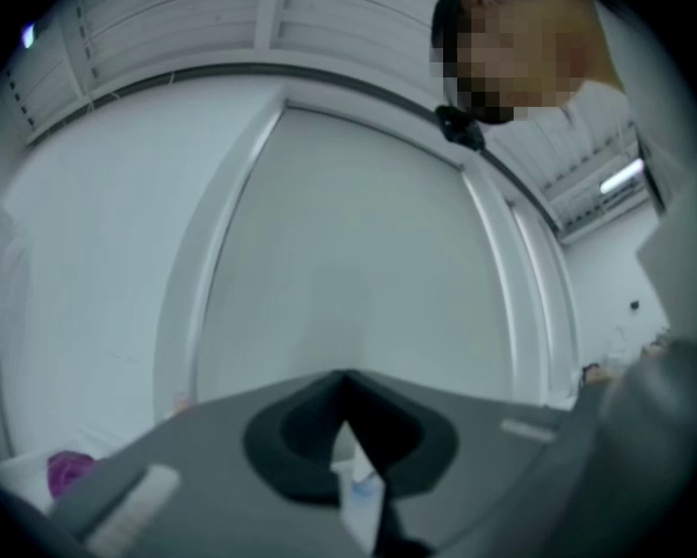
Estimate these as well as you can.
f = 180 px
How far does the spot at <389, 264> lie from the point of view of this shot?
Approximately 0.649 m
How far off is the spot at <486, 220> from whoever took this picture?
Approximately 1.095 m
How far does the spot at <367, 338> lie from the point of view of this shot?
Approximately 0.524 m
I want the one farther from the camera, the spot at <449, 161> or the spot at <498, 289>.
The spot at <449, 161>
How far does the camera sit from the spot at <444, 251>?
Approximately 0.798 m
Tell me the distance between the camera and the spot at <287, 146>.
Approximately 0.711 m
